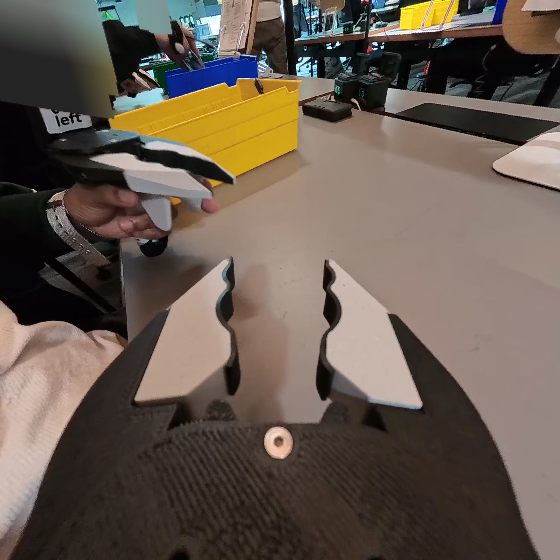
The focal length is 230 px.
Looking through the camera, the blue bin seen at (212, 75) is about 70.6 cm away.
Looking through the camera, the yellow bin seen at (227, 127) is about 35.7 cm away.
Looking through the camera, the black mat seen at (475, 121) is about 43.4 cm away.
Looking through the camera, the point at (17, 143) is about 66.2 cm away.
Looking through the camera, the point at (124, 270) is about 28.9 cm away.
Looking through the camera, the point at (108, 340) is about 23.7 cm away.
